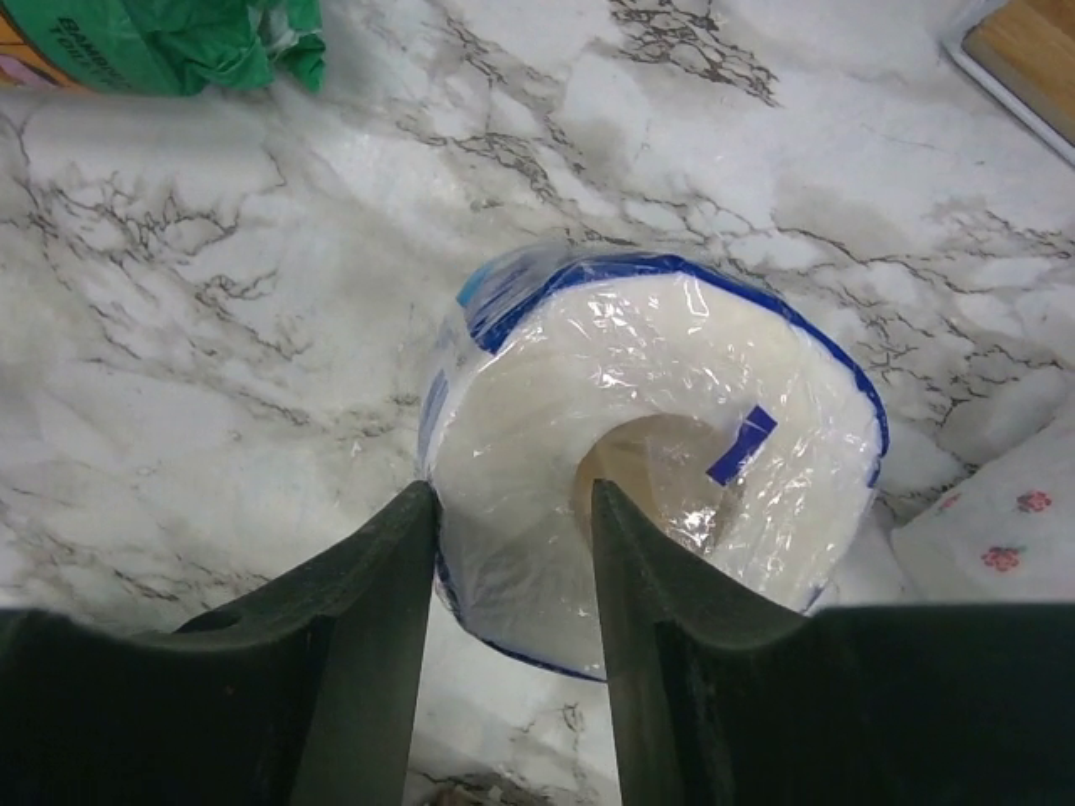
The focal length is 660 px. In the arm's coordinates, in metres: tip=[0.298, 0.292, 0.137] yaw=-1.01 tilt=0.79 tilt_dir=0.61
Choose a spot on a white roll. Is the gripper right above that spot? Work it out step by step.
White roll: at (748, 440)
Going straight down, the gripper lands at: (516, 489)
Error right in the picture ≈ 0.054 m
Error up in the picture ≈ 0.011 m
Picture right, in the arm's axes = (cos(yaw), sin(yaw)) = (cos(-1.01), sin(-1.01)) = (0.532, -0.847)
Picture up, in the arm's axes = (-sin(yaw), cos(yaw)) = (0.847, 0.532)
Move = error right * picture right + error up * picture up = 0.054 * (0.532, -0.847) + 0.011 * (0.847, 0.532) = (0.038, -0.040) m
New position = tip + move = (0.298, 0.292) + (0.038, -0.040) = (0.336, 0.252) m
Distance to move = sqrt(0.038^2 + (-0.040)^2) = 0.055 m
Lined up (within 0.02 m)? 0.055 >= 0.02, so no
